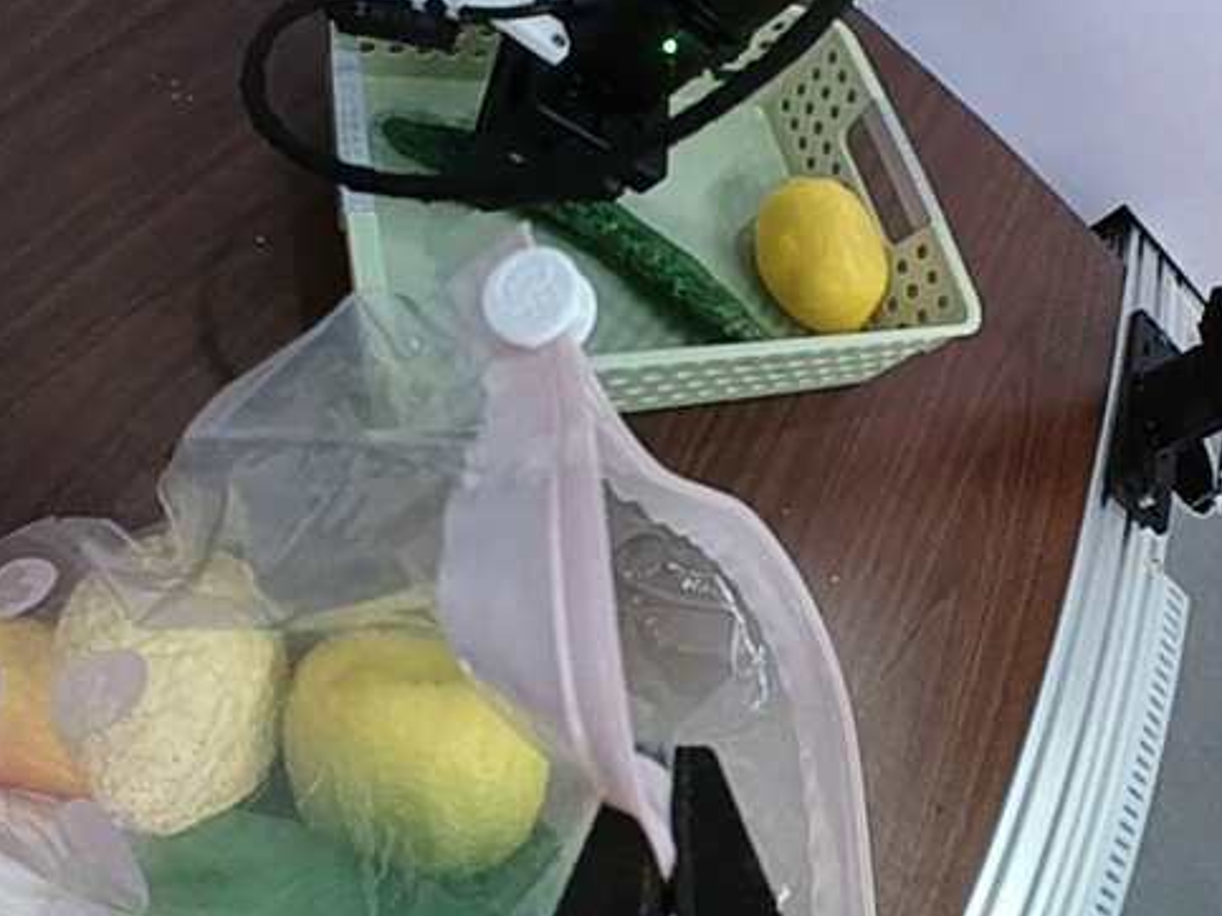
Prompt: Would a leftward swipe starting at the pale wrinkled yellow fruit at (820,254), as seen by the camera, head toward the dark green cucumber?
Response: yes

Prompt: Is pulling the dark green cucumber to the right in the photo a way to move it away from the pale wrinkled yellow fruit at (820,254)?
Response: no

